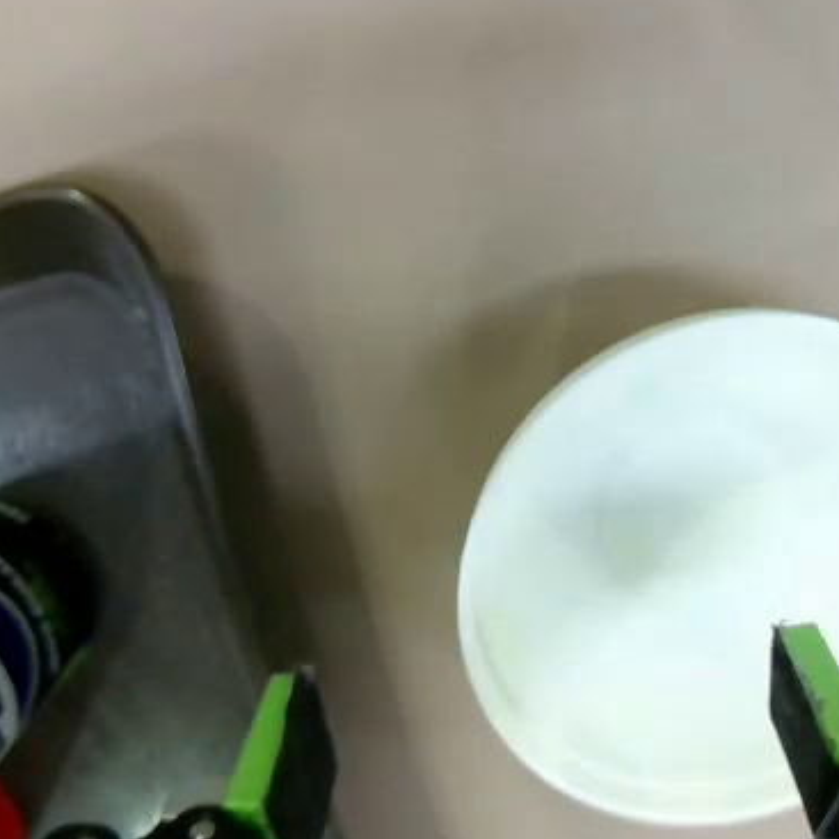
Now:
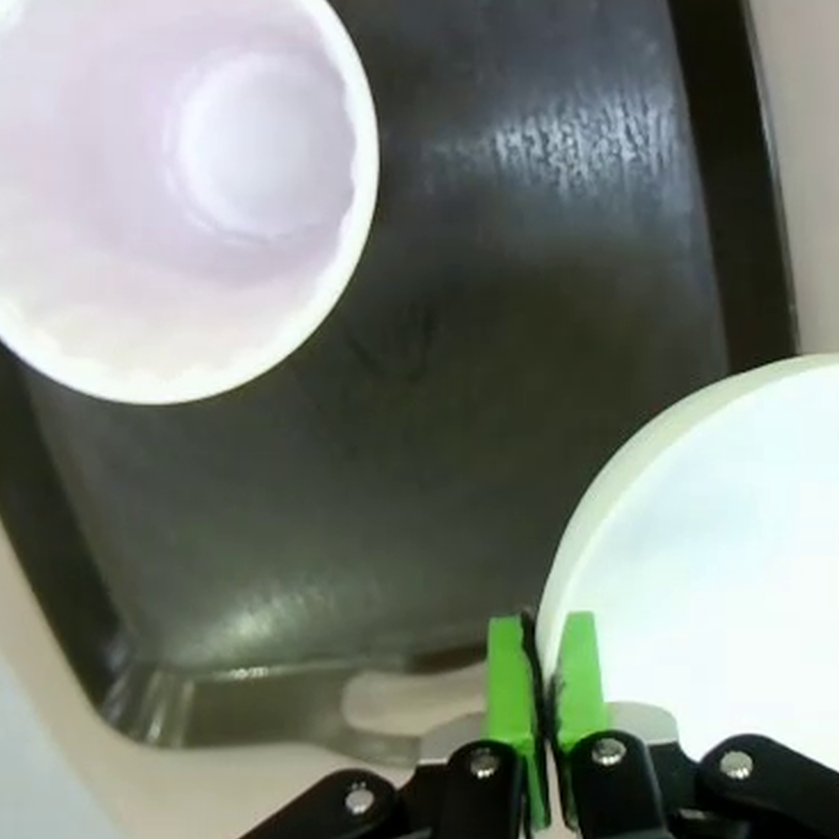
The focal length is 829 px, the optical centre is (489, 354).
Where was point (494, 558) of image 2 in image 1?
out of view
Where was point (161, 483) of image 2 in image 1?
out of view
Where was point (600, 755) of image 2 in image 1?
on the gripper
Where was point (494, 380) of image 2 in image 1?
out of view
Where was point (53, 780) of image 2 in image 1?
out of view
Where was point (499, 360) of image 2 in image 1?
out of view
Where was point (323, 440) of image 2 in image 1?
out of view
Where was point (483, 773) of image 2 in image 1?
on the gripper
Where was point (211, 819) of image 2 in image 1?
out of view
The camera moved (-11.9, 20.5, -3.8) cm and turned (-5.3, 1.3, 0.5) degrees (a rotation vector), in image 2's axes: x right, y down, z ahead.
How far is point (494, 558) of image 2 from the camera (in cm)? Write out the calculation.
In image 1: out of view, so can't triangulate
Depth by eye ≈ 30.7 cm
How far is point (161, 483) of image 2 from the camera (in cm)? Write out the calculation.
In image 1: out of view, so can't triangulate
Depth by eye ≈ 28.4 cm
